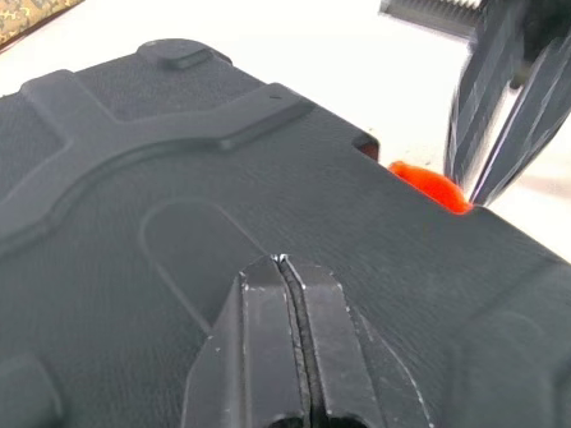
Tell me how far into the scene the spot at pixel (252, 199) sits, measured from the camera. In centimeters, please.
13.9 centimeters
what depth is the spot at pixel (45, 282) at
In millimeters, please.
115 millimeters
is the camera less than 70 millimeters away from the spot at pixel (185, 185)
no
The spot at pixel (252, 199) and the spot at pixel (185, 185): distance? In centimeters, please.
2.0 centimeters
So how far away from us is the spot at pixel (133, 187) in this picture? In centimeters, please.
14.3 centimeters
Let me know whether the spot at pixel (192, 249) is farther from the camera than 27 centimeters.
no
